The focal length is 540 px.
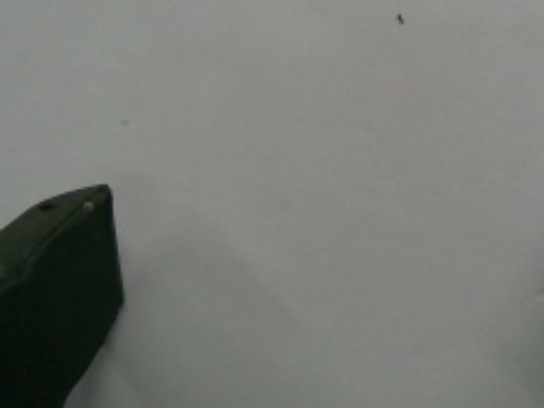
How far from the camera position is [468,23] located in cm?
12.0

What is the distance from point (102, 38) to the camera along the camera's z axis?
0.418 feet

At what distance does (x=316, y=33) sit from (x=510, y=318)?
0.07 m

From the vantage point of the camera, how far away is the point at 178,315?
10.0 cm

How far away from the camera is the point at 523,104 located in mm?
111

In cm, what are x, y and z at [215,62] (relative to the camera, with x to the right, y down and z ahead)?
(-1.3, -3.2, 12.2)

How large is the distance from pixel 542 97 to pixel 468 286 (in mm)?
47

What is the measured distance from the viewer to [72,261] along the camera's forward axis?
0.253ft

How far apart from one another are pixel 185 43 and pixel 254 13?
0.059 ft

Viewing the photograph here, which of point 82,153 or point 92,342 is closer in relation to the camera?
point 92,342

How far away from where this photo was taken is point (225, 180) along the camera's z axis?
11.0cm

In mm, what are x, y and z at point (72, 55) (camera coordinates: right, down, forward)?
(-46, -34, 126)

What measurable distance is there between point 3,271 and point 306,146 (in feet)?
0.21

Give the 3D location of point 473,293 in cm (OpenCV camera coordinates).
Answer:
(3.7, 1.6, 9.6)

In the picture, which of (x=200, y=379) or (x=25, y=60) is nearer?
(x=200, y=379)

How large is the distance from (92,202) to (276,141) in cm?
4.3

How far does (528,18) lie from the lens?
120 millimetres

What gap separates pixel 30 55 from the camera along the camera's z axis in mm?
127

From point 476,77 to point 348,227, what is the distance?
4.6 cm

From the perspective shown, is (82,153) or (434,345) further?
(82,153)

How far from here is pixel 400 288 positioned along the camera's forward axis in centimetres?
9.8
